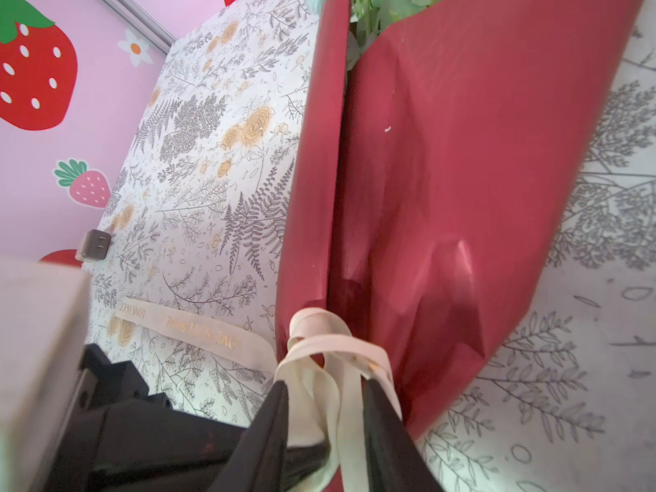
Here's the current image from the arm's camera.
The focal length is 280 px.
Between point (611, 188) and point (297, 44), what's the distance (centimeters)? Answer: Somewhere around 29.4 centimeters.
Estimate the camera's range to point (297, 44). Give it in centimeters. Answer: Roughly 29.3 centimeters from the viewpoint.
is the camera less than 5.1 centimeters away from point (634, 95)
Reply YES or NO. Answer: NO
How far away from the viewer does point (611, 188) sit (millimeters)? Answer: 121 millimeters.
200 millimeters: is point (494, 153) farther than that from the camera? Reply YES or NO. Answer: NO
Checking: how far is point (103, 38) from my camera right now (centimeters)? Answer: About 51.4 centimeters.
